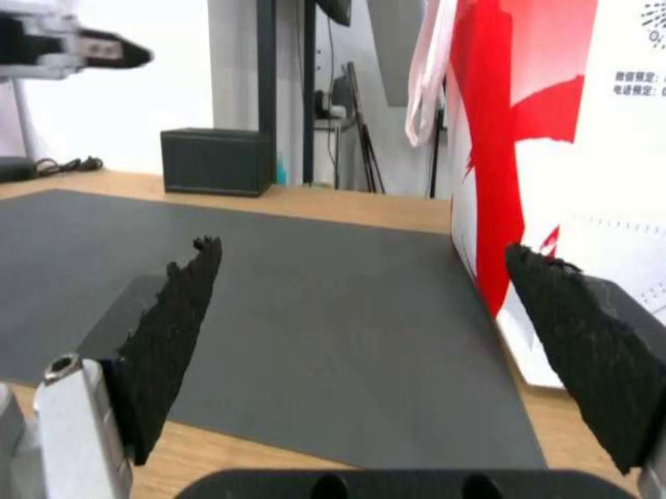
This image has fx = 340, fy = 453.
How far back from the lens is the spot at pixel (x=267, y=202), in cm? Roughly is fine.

66

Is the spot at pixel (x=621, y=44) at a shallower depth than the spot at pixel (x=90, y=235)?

yes

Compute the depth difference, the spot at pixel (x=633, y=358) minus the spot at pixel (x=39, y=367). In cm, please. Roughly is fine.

-19

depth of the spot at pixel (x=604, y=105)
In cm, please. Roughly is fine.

19

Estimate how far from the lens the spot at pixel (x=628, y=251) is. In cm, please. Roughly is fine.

20

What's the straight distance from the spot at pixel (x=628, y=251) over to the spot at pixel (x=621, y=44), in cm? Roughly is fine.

9

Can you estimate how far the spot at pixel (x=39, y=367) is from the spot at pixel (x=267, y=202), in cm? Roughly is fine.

43

